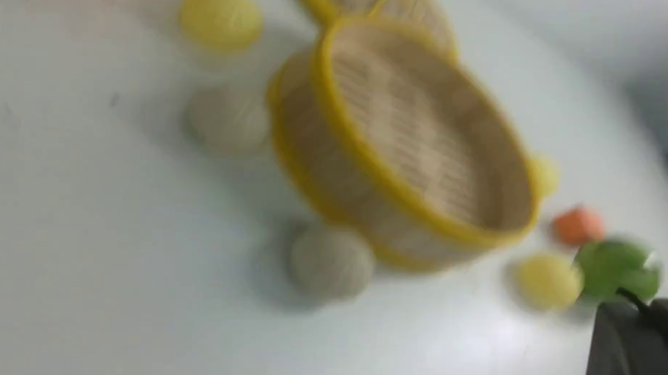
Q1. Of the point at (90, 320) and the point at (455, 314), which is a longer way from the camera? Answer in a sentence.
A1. Between the point at (90, 320) and the point at (455, 314), the more distant from the lens is the point at (455, 314).

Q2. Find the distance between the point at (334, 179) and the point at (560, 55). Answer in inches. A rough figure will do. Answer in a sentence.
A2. The distance of the point at (334, 179) from the point at (560, 55) is about 30 inches.

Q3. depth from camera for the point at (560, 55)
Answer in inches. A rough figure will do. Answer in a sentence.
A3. The photo places the point at (560, 55) at a depth of 41 inches.

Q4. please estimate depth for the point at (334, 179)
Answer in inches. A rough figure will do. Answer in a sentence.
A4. The point at (334, 179) sits 17 inches from the camera.

